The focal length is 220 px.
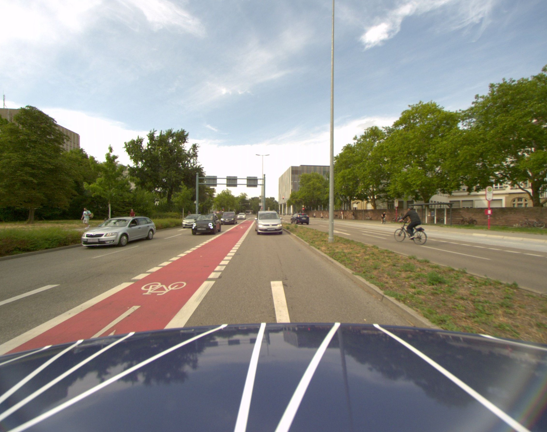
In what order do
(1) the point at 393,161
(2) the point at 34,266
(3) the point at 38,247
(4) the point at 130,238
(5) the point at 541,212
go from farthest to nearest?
(1) the point at 393,161 → (5) the point at 541,212 → (4) the point at 130,238 → (3) the point at 38,247 → (2) the point at 34,266

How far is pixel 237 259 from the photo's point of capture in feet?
25.8

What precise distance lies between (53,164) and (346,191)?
4400 centimetres

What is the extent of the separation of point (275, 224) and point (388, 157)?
84.4 ft

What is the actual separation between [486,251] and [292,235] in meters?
9.73

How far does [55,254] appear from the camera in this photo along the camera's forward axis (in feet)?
30.3

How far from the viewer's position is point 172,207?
4112cm

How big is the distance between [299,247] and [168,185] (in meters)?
40.4

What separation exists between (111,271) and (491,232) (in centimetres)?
2516

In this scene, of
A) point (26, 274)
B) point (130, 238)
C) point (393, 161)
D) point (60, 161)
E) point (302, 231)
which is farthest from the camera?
point (393, 161)

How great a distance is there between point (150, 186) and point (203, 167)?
12688 mm

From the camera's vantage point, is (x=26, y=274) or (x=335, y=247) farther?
(x=335, y=247)

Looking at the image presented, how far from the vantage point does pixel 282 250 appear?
9.79m

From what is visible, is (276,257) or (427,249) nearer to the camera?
(276,257)

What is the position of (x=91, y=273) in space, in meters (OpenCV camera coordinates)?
(-5.33, 1.69, 6.20)

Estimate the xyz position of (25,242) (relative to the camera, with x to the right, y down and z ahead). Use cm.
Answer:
(-973, 104, 816)

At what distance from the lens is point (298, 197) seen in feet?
238

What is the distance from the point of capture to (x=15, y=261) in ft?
25.3

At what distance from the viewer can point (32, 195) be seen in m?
18.4

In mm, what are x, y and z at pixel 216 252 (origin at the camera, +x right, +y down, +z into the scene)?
(-2425, 1565, 9262)

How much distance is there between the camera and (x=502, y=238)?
1468cm

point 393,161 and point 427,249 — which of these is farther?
point 393,161

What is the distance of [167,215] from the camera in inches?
1516
